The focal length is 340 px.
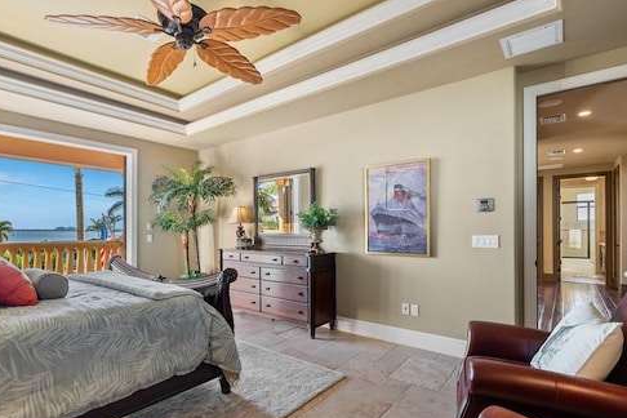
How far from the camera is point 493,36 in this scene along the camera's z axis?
2684mm

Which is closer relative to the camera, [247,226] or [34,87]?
[34,87]

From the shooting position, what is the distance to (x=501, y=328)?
2040 mm

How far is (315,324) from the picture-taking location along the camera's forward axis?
3711 millimetres

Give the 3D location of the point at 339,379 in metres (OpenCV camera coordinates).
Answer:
(0.19, 1.34, 2.65)

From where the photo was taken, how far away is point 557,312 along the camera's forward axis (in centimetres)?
518

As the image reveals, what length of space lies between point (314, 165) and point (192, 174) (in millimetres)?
1801

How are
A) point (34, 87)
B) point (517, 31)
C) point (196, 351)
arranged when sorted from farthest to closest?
point (34, 87) → point (517, 31) → point (196, 351)

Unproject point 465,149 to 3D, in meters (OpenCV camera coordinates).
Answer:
(1.37, -0.54, 3.42)

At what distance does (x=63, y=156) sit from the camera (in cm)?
580

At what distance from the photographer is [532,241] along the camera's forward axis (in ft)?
10.4

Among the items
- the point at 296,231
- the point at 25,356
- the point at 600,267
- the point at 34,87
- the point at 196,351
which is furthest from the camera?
the point at 600,267

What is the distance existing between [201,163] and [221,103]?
5.05 feet

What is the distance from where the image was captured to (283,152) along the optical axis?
468 centimetres

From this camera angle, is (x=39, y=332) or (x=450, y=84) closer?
(x=39, y=332)

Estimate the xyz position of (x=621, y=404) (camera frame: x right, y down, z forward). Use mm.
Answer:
(1061, 688, 1288)

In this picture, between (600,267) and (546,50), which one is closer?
(546,50)

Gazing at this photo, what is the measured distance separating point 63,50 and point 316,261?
3191mm

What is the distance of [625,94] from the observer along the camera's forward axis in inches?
161

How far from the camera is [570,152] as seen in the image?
692 cm

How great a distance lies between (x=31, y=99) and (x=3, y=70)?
0.33m

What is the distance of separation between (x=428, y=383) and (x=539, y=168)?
24.1 feet

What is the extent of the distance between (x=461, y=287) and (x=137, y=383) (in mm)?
2848
